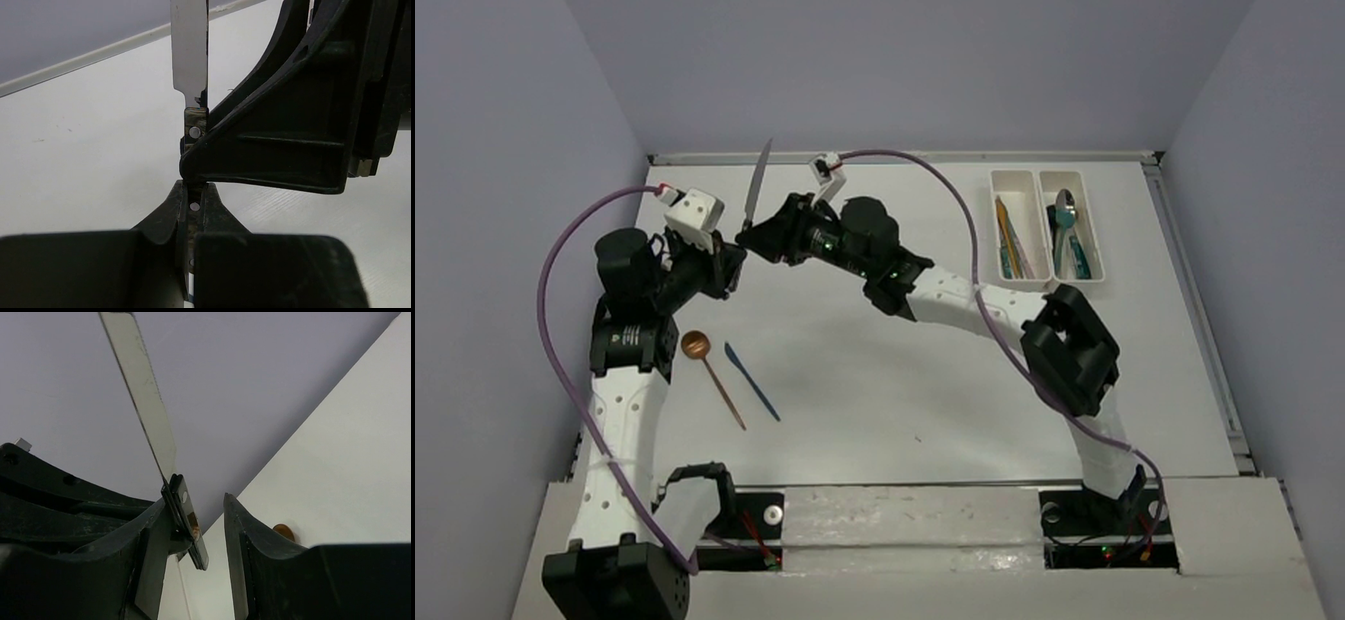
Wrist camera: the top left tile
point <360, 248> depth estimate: 38.1 cm
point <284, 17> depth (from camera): 14.5 cm
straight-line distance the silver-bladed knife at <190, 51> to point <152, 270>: 9.8 cm
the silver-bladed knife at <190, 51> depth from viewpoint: 11.7 cm
